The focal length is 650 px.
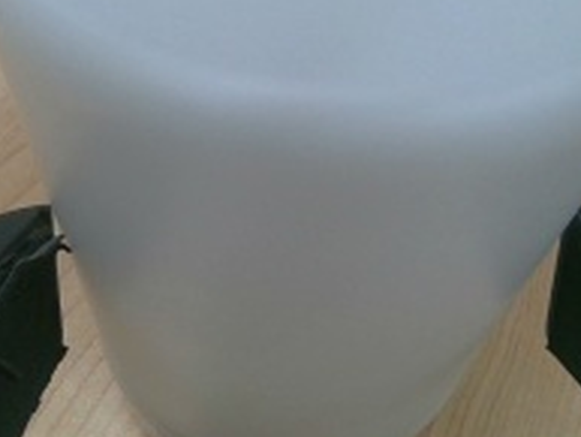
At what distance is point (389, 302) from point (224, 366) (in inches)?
1.14

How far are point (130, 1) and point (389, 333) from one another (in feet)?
0.161

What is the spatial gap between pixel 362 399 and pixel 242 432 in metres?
0.024

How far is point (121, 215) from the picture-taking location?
6.3cm

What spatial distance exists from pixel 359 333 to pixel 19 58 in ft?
0.173

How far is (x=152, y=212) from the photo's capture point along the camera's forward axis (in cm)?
6.3

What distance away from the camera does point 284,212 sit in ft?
0.216

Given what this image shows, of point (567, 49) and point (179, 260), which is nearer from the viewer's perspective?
point (567, 49)

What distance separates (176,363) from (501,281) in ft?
0.142

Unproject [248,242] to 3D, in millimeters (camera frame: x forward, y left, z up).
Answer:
(70, 5, -3)

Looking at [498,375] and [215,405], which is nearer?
[215,405]

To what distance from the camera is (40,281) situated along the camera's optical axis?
0.084m

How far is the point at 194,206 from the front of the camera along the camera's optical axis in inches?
2.68

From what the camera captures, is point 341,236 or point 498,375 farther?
point 498,375

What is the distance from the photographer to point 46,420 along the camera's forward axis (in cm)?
15.1

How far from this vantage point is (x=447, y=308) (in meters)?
0.072

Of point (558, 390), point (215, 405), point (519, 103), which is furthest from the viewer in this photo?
point (558, 390)

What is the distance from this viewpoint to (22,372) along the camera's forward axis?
0.080 metres

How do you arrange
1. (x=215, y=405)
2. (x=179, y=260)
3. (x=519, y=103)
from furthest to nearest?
(x=215, y=405)
(x=179, y=260)
(x=519, y=103)

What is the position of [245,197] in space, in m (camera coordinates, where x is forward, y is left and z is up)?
(0.065, 0.005, 0.002)

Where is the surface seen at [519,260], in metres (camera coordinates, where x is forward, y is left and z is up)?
(0.073, -0.025, -0.005)

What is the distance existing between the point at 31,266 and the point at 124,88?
0.040m

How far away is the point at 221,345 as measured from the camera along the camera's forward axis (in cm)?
9.1
